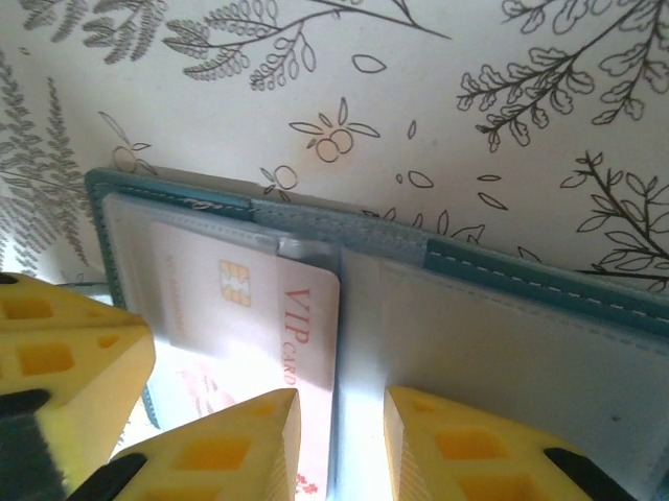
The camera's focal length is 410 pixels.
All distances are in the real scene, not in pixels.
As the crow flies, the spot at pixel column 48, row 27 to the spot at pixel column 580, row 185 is 0.130m.
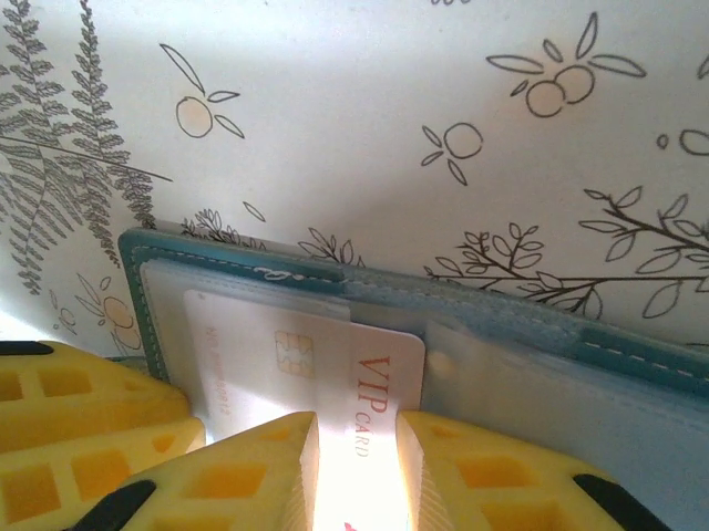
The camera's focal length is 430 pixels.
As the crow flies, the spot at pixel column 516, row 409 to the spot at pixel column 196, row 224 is 0.076m.
